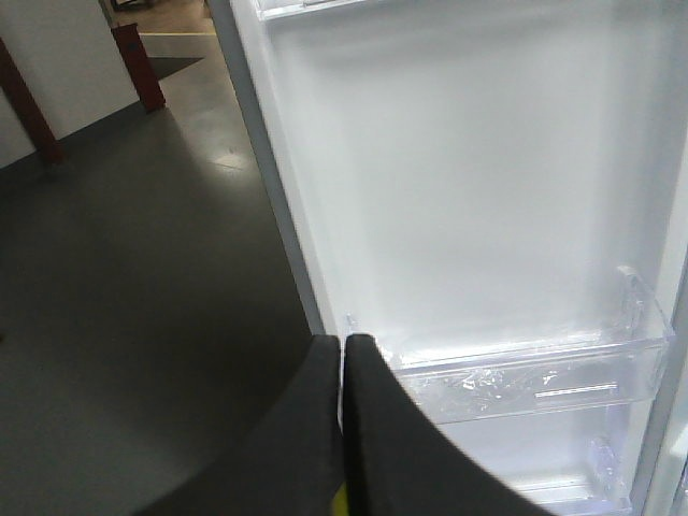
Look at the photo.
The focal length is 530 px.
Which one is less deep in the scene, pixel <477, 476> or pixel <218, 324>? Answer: Pixel <477, 476>
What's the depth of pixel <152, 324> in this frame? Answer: 178.5 cm
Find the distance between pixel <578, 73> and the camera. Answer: 38.8 cm
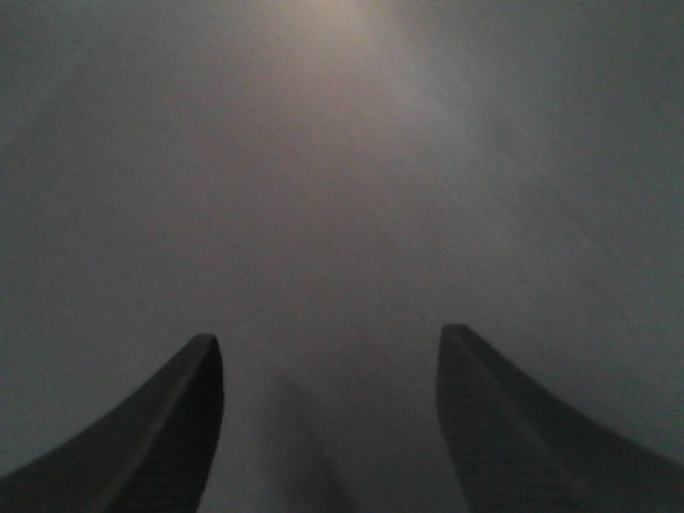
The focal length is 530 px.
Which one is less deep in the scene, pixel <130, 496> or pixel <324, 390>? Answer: Pixel <130, 496>
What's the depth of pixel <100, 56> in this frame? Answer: 21.5 cm
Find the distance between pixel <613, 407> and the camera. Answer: 13.8 cm
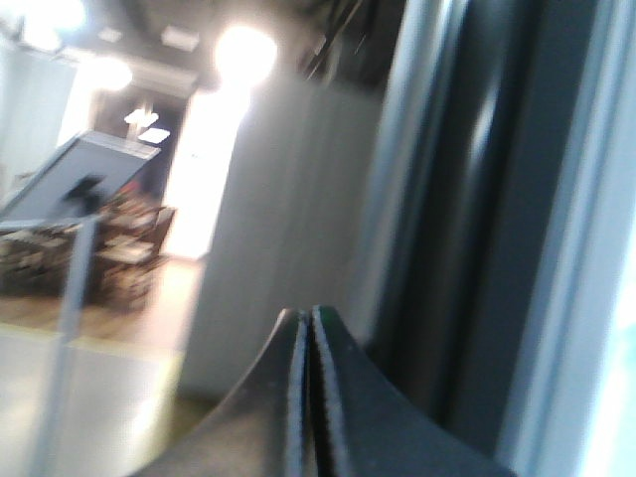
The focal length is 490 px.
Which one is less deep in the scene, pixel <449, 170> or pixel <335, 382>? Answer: Pixel <335, 382>
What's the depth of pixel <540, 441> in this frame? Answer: 64.3 cm
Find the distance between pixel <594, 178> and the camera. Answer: 70.1 cm
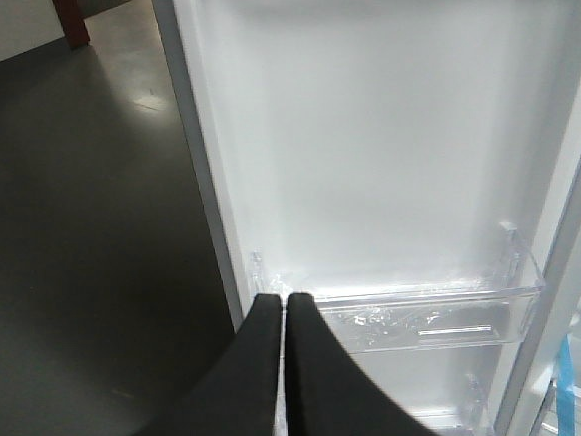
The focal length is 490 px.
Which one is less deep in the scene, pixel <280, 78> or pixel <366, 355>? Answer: Pixel <280, 78>
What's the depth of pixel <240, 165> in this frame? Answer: 42.6 cm
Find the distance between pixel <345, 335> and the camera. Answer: 49.5 cm
